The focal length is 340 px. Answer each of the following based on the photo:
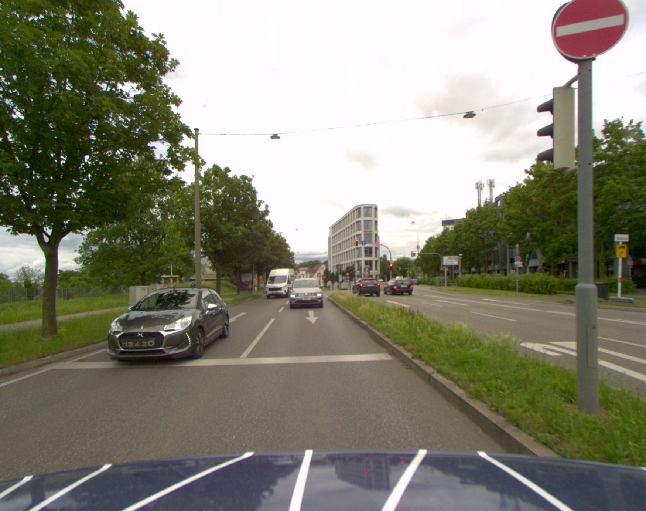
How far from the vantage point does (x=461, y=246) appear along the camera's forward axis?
65479 millimetres

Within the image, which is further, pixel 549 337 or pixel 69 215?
pixel 549 337

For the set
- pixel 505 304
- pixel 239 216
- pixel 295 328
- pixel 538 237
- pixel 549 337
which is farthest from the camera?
pixel 538 237

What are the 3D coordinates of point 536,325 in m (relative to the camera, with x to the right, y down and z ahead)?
(6.90, 2.31, 11.08)

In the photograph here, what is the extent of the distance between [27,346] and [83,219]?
3.39 metres

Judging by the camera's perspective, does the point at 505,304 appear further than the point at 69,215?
Yes

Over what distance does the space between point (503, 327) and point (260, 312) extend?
36.3 feet

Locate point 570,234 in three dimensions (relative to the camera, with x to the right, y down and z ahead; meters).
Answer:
(24.11, -1.89, 34.25)

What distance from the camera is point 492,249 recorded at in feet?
186

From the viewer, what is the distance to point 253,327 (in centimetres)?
1183

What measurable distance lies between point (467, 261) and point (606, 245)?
39.9 m

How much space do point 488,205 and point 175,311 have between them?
62819 millimetres

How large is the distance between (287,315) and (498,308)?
10406 mm

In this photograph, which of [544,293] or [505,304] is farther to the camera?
[544,293]

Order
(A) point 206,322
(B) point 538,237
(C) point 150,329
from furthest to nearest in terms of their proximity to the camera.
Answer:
(B) point 538,237, (A) point 206,322, (C) point 150,329

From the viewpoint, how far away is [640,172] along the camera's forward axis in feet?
88.7

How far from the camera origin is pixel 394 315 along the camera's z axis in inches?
404

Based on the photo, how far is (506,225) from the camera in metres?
47.8

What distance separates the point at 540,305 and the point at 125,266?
28.8 meters

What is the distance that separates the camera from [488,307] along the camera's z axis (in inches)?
691

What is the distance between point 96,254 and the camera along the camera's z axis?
1088 inches

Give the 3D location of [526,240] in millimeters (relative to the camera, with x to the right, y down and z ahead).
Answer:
(23294, -1586, 39926)

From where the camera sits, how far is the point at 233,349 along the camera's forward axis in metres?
8.09
